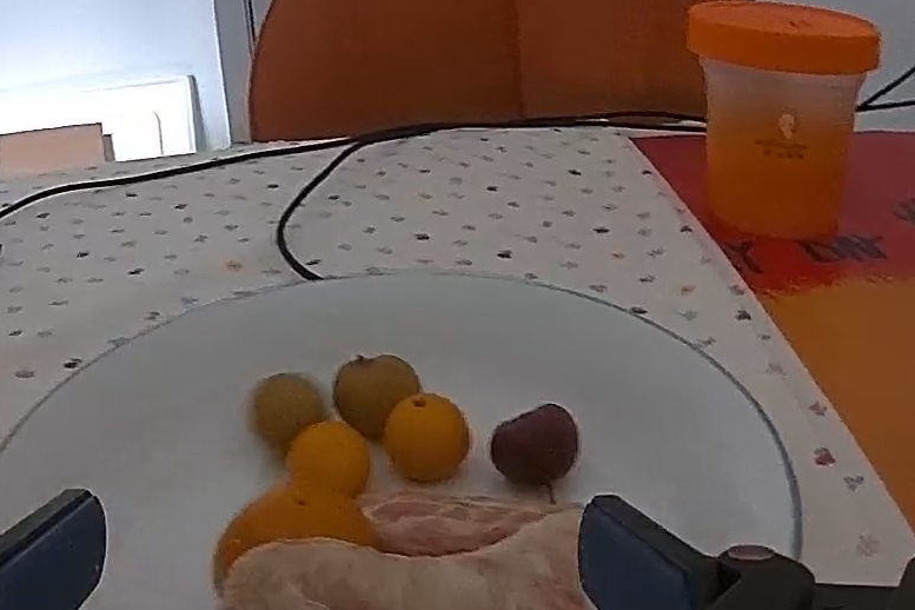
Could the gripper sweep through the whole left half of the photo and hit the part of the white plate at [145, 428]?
yes
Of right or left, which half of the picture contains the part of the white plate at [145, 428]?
left
